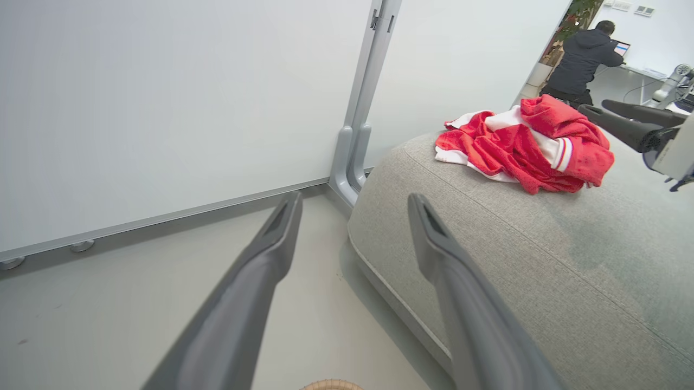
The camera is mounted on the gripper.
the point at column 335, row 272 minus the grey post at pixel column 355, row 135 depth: -0.134m
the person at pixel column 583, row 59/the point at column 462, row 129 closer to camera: the point at column 462, row 129
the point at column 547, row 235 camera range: 0.313m
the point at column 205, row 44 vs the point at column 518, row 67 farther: the point at column 518, row 67
